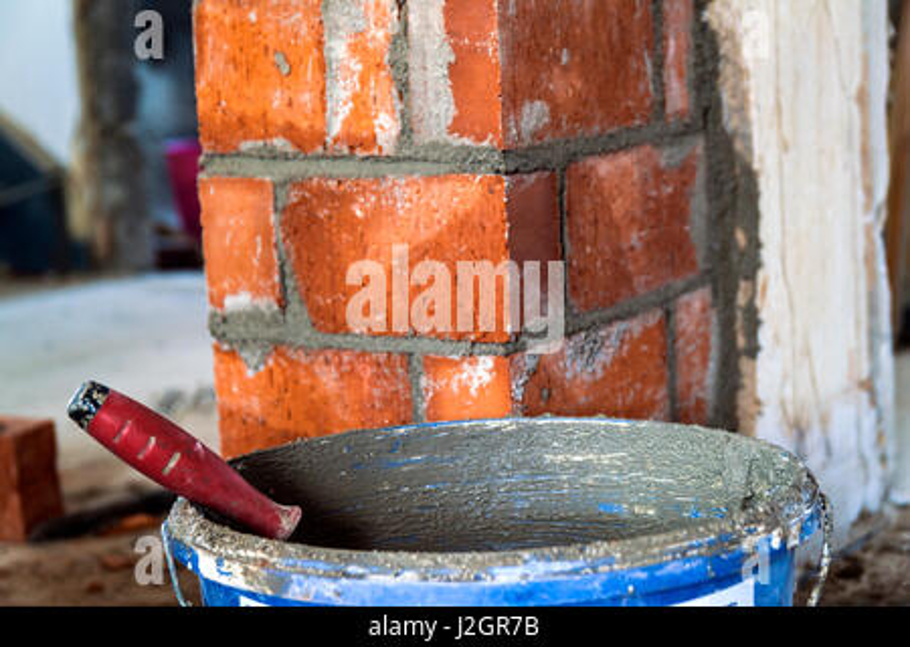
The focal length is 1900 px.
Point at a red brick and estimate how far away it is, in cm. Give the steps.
Position in the image: (417, 227)
Opposite edges: (288, 251), (557, 219)
Size in the image = √((557 − 288)² + (251 − 219)²) = 271 px
True size ≈ 14.7 cm
Distance from the camera = focal length × true size ÷ size in the image = 1900 × 14.7 ÷ 271 = 103.1 cm
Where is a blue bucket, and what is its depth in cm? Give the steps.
Position in the image: (514, 516)
Opposite edges: (162, 528), (824, 510)
Size in the image = √((824 − 162)² + (528 − 510)²) = 662 px
True size ≈ 31.8 cm
Distance from the camera = focal length × true size ÷ size in the image = 1900 × 31.8 ÷ 662 = 91.3 cm
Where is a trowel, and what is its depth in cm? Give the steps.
Position in the image: (176, 459)
Opposite edges: (73, 397), (292, 532)
Size in the image = √((292 − 73)² + (532 − 397)²) = 257 px
True size ≈ 11.0 cm
Distance from the camera = focal length × true size ÷ size in the image = 1900 × 11.0 ÷ 257 = 81.3 cm
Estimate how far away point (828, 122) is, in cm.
125.6
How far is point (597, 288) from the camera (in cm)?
108.9
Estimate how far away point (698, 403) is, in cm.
123.9
